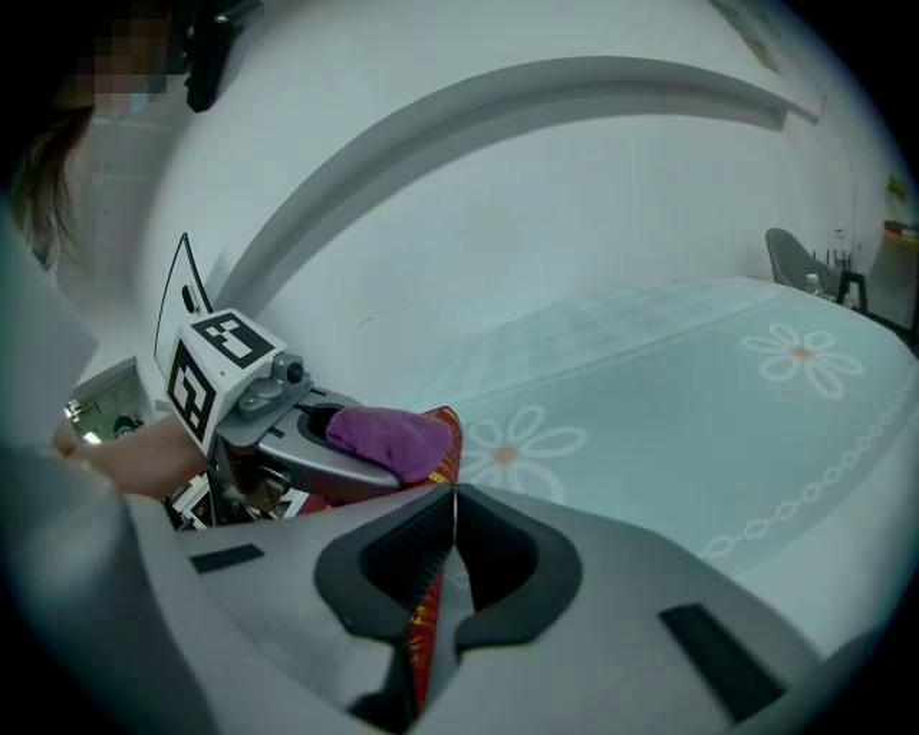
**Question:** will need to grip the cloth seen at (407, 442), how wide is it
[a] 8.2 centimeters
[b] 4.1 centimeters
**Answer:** b

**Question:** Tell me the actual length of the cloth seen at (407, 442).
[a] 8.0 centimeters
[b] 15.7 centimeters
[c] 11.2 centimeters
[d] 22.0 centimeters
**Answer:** a

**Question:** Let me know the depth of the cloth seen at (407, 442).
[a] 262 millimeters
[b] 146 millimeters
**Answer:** b

